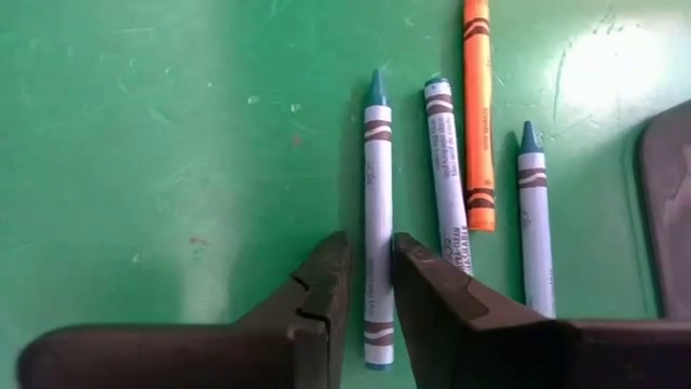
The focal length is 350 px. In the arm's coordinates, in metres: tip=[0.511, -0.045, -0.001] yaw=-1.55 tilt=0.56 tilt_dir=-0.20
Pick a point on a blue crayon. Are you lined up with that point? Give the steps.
Blue crayon: pixel (538, 279)
Spot straight below the gripper: (377, 250)
Gap right in the image ≈ 0.051 m
Gap up in the image ≈ -0.009 m
Image right, in the arm's axes = (cos(yaw), sin(yaw)) = (cos(-1.55), sin(-1.55)) = (0.021, -1.000)
Image up, in the arm's axes = (-sin(yaw), cos(yaw)) = (1.000, 0.021)
Move = gap right × image right + gap up × image up = 0.051 × (0.021, -1.000) + (-0.009) × (1.000, 0.021) = (-0.008, -0.051) m
Target = tip + move = (0.511, -0.045) + (-0.008, -0.051) = (0.503, -0.096) m
Distance to move = √((-0.008)² + (-0.051)²) = 0.052 m
Lined up (within 0.02 m)? 0.052 ≥ 0.02, so no
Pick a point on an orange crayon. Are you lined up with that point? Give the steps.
Orange crayon: pixel (476, 196)
Spot straight below the gripper: (377, 250)
Gap right in the image ≈ 0.030 m
Gap up in the image ≈ 0.016 m
Image right, in the arm's axes = (cos(yaw), sin(yaw)) = (cos(-1.55), sin(-1.55)) = (0.021, -1.000)
Image up, in the arm's axes = (-sin(yaw), cos(yaw)) = (1.000, 0.021)
Move = gap right × image right + gap up × image up = 0.030 × (0.021, -1.000) + 0.016 × (1.000, 0.021) = (0.017, -0.030) m
Target = tip + move = (0.511, -0.045) + (0.017, -0.030) = (0.528, -0.075) m
Distance to move = √(0.017² + (-0.030)²) = 0.034 m
Lined up (within 0.02 m)? 0.034 ≥ 0.02, so no
